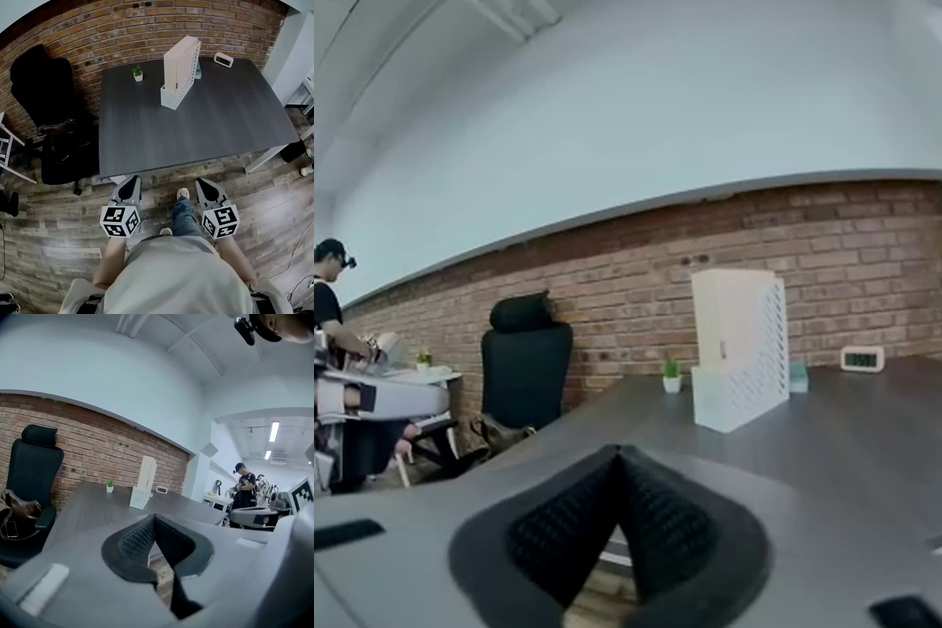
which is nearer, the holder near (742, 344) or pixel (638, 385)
The holder near (742, 344)

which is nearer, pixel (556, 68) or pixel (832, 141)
Pixel (832, 141)

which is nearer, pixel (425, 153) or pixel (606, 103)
Pixel (606, 103)

